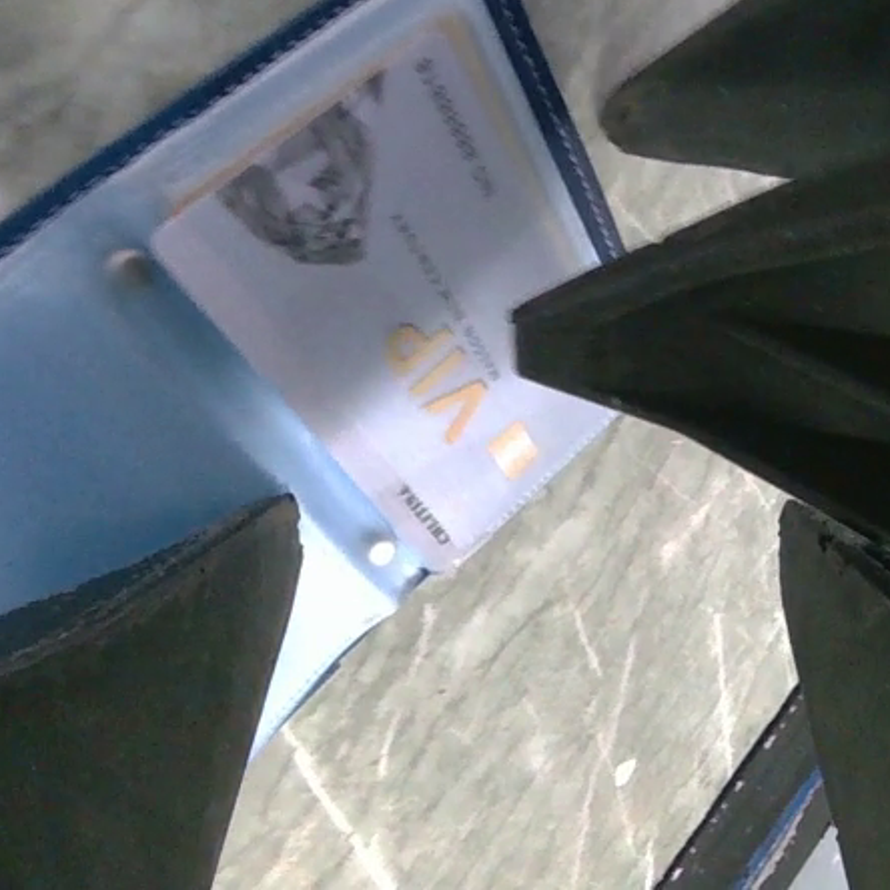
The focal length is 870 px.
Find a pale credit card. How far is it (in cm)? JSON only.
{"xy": [357, 249], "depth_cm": 14.6}
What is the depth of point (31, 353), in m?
0.124
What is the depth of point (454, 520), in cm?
17.3
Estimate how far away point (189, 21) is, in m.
0.122
